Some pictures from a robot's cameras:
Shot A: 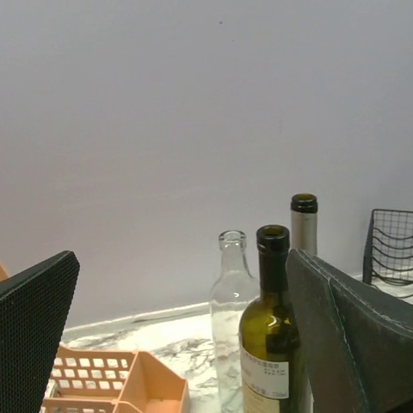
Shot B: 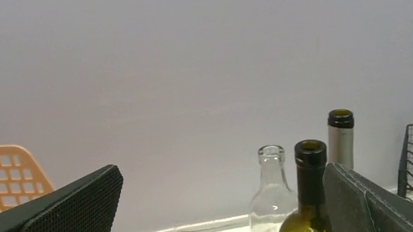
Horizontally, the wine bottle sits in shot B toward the right.
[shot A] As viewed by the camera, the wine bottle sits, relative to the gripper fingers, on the right.
